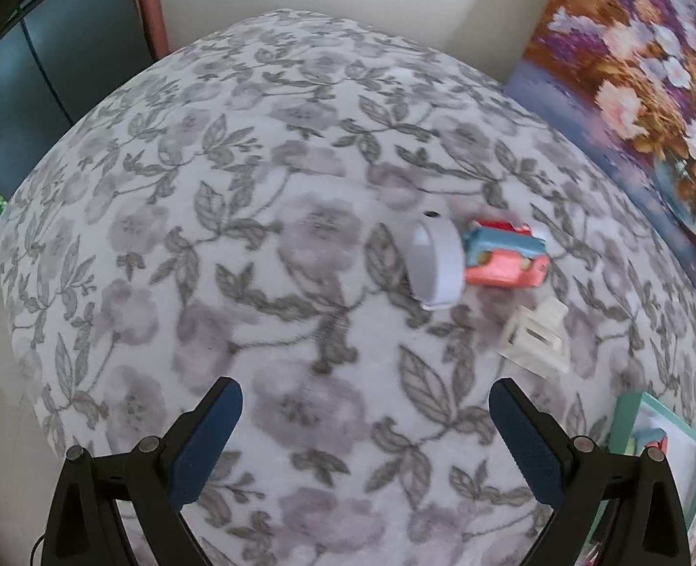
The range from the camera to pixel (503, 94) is 0.324 m.
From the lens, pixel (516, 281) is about 0.196 m away.
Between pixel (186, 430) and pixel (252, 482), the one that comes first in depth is pixel (186, 430).
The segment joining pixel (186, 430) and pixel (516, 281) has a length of 0.216 m.
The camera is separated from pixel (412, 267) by 0.195 m.
